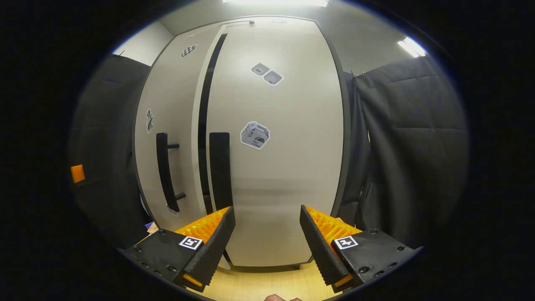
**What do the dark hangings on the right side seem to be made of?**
They seem to be made of black fabric.

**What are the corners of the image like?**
Black, outside the fisheye circle

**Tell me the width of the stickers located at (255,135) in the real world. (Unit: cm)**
4.4

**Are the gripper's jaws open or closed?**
Open

